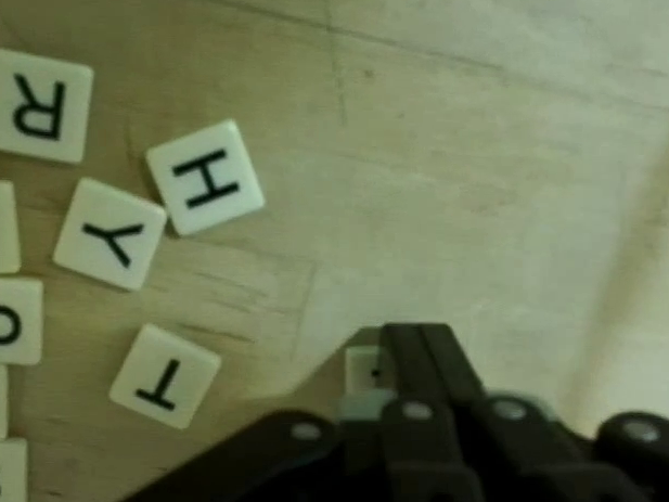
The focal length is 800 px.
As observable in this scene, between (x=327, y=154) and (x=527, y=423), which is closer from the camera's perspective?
(x=527, y=423)

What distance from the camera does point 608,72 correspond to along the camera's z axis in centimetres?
16.6

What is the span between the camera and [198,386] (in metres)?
0.169

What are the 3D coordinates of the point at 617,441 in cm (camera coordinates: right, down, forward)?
(4.2, 2.8, 12.0)

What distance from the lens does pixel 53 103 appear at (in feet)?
0.488

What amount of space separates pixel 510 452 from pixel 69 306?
0.313ft

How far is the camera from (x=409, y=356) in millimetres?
151

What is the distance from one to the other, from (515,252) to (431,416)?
0.059m

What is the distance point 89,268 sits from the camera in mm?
158

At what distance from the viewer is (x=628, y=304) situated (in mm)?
181

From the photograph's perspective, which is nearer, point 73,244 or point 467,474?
point 467,474

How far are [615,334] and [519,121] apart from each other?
54 millimetres

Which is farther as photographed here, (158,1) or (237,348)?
(237,348)

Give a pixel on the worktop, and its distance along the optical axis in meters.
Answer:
(490, 153), 0.168 meters

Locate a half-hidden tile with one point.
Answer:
(365, 369)

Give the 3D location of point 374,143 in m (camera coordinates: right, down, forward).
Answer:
(0.008, -0.022, 0.164)

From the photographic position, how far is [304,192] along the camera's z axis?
164 millimetres

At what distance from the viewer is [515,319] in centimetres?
17.8

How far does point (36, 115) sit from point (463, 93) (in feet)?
0.274
